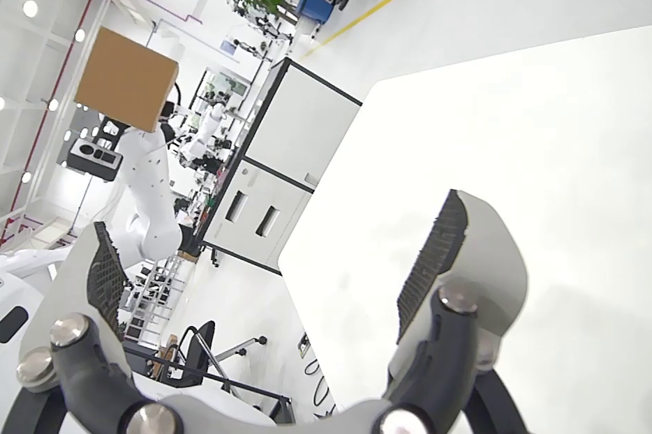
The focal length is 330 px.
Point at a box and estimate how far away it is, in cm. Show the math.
Position in the image: (126, 82)
Edges: (111, 117), (141, 45)
Apparent span = √((141 − 111)² + (117 − 45)²) = 78 px
Real span ≈ 8.2 cm
Distance = focal length × real span ÷ apparent span = 330 × 8.2 ÷ 78 = 34.7 cm
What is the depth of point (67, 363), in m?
0.068
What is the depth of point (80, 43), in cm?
560.0
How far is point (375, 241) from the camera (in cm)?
60.8
